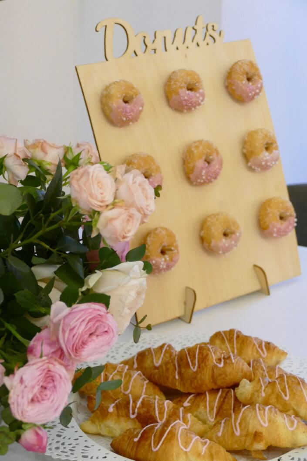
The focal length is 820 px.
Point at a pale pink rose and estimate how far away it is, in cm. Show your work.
Location: (38, 391)
Opposite edges: (17, 419), (61, 362)
Span in pixels = sqrt((61 - 17)^2 + (419 - 362)^2) = 72 px
Real span ≈ 5.9 cm
Distance = focal length * real span / span in pixels = 820 * 5.9 / 72 = 67.2 cm
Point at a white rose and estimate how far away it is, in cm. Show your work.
Location: (121, 289)
Opposite edges: (115, 266), (127, 325)
Span in pixels = sqrt((127 - 115)^2 + (325 - 266)^2) = 60 px
Real span ≈ 5.5 cm
Distance = focal length * real span / span in pixels = 820 * 5.5 / 60 = 75.2 cm
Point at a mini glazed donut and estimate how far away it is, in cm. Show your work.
Location: (121, 103)
Opposite edges: (113, 81), (130, 124)
Span in pixels = sqrt((130 - 113)^2 + (124 - 81)^2) = 46 px
Real span ≈ 6.2 cm
Distance = focal length * real span / span in pixels = 820 * 6.2 / 46 = 110.5 cm
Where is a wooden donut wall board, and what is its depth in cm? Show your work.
Location: (168, 155)
Opposite edges: (156, 32), (233, 297)
Span in pixels = sqrt((233 - 156)^2 + (297 - 32)^2) = 276 px
Real span ≈ 41.0 cm
Distance = focal length * real span / span in pixels = 820 * 41.0 / 276 = 121.8 cm
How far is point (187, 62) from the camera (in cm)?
122.4
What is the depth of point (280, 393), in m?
0.906
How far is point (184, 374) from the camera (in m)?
0.951
